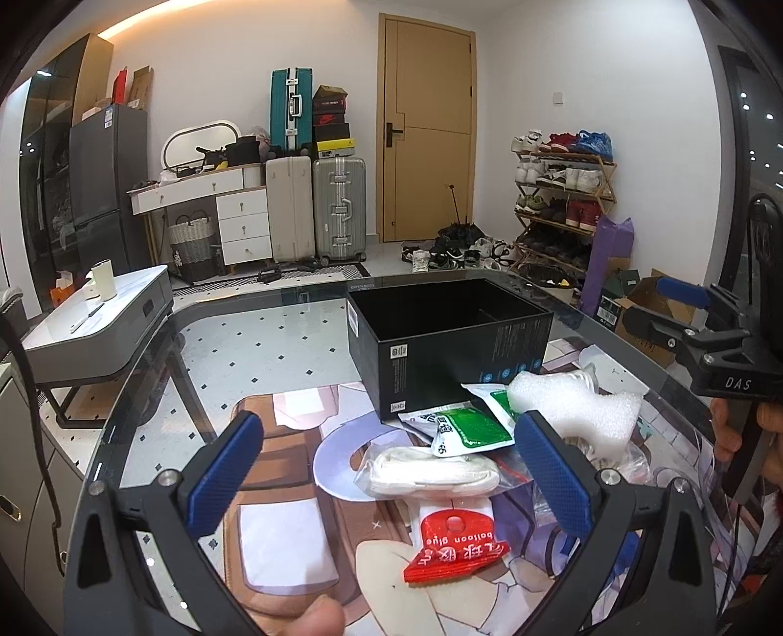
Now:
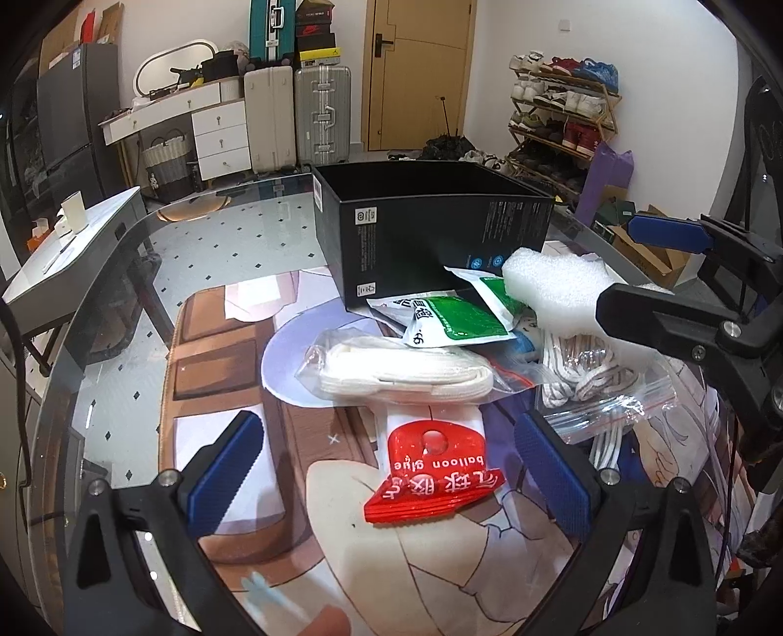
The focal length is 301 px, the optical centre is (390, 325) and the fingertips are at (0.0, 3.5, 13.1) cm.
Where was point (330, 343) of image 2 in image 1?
[373, 455]
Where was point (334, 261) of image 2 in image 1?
[369, 379]
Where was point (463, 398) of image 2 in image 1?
[476, 493]
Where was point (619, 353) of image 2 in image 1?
[599, 447]
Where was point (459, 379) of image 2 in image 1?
[473, 480]
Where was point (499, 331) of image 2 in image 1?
[505, 437]
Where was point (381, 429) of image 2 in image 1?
[414, 517]
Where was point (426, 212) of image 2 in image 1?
[446, 345]
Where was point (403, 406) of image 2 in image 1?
[432, 500]
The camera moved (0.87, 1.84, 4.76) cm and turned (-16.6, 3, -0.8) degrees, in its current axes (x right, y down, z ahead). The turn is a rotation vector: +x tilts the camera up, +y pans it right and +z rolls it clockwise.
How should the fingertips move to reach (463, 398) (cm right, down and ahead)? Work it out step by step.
In image 1: (476, 493)
Lens distortion: too large to triangulate
Depth ~ 11.8 cm
Right of the camera ~ 3.0 cm
Down from the camera ~ 3.0 cm
From the fingertips = (right, down, depth) - fingertips = (3.0, 3.0, 11.8) - (0.0, 3.5, 13.1) = (3.0, -0.5, -1.3) cm
If I closed now, would that point be between the fingertips? maybe
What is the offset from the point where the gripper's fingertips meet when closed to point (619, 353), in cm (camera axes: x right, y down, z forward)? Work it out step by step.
In image 1: (599, 447)
Lens distortion: too large to triangulate
Depth ~ 11.4 cm
Right of the camera ~ 11.1 cm
Down from the camera ~ 1.4 cm
From the fingertips = (right, down, depth) - fingertips = (11.1, 1.4, 11.4) - (0.0, 3.5, 13.1) = (11.1, -2.1, -1.7) cm
If I closed now, would that point be between the fingertips? no
